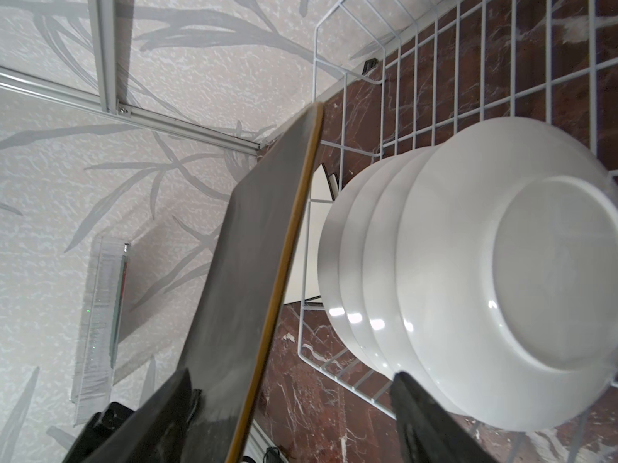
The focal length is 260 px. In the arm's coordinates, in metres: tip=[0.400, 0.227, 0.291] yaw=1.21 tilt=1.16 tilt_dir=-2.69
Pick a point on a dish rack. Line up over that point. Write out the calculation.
Dish rack: pixel (571, 76)
Going straight down, the gripper lands at: (445, 349)
Error right in the image ≈ 0.052 m
Error up in the image ≈ 0.209 m
Image right, in the arm's axes = (cos(yaw), sin(yaw)) = (cos(1.21), sin(1.21)) = (0.353, 0.936)
Image up, in the arm's axes = (-sin(yaw), cos(yaw)) = (-0.936, 0.353)
Move = error right × image right + error up × image up = 0.052 × (0.353, 0.936) + 0.209 × (-0.936, 0.353) = (-0.177, 0.122) m
Target = tip + move = (0.400, 0.227) + (-0.177, 0.122) = (0.223, 0.349) m
Distance to move = √((-0.177)² + 0.122²) = 0.215 m
Lined up to begin with (within 0.02 m)? 0.215 ≥ 0.02, so no
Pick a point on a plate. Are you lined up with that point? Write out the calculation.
Plate: pixel (519, 267)
Going straight down, the gripper lands at: (445, 349)
Error right in the image ≈ 0.032 m
Error up in the image ≈ 0.043 m
Image right, in the arm's axes = (cos(yaw), sin(yaw)) = (cos(1.21), sin(1.21)) = (0.353, 0.936)
Image up, in the arm's axes = (-sin(yaw), cos(yaw)) = (-0.936, 0.353)
Move = error right × image right + error up × image up = 0.032 × (0.353, 0.936) + 0.043 × (-0.936, 0.353) = (-0.029, 0.045) m
Target = tip + move = (0.400, 0.227) + (-0.029, 0.045) = (0.371, 0.272) m
Distance to move = √((-0.029)² + 0.045²) = 0.054 m
Lined up (within 0.02 m)? 0.054 ≥ 0.02, so no
